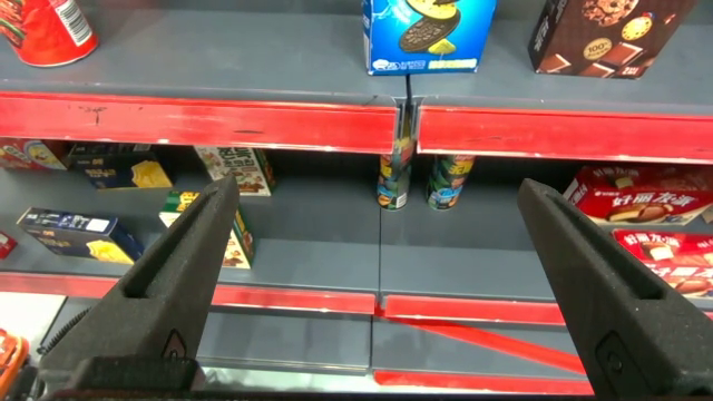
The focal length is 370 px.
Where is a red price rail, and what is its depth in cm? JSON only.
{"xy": [201, 117], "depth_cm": 31.5}
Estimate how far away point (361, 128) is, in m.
0.319
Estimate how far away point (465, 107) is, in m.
0.312
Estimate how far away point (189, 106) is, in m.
0.309
